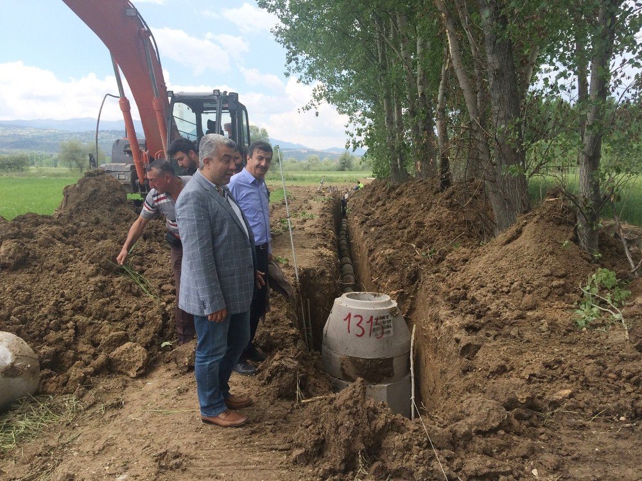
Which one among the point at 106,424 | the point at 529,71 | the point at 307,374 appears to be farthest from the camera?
the point at 529,71

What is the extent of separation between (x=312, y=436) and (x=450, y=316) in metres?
2.37

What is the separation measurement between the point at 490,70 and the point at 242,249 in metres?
4.01

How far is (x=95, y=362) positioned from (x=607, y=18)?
5707 mm

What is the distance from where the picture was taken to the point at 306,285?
23.5 ft

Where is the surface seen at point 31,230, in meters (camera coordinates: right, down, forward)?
(-3.98, -0.14, 5.93)

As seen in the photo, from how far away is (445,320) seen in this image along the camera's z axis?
15.3 ft

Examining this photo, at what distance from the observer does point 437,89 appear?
9.95m

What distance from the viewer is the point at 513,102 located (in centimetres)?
519

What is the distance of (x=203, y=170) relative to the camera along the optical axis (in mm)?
2975

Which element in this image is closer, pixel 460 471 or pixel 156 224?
pixel 460 471

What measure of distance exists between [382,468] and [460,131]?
18.4ft

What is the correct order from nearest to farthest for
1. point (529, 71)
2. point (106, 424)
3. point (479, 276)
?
1. point (106, 424)
2. point (479, 276)
3. point (529, 71)

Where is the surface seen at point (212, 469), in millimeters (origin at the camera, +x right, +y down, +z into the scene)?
(-679, 1432, 2691)

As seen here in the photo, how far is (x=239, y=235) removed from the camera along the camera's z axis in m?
2.98

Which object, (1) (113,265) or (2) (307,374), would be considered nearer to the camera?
(2) (307,374)

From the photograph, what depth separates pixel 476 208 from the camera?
7254 mm

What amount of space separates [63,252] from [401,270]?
473 centimetres

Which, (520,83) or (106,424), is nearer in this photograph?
(106,424)

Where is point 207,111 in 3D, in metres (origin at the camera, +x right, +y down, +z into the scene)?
(-2.48, -2.83, 9.45)

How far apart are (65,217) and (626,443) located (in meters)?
7.66

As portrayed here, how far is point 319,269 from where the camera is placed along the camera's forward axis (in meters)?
7.35

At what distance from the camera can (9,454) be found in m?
2.95
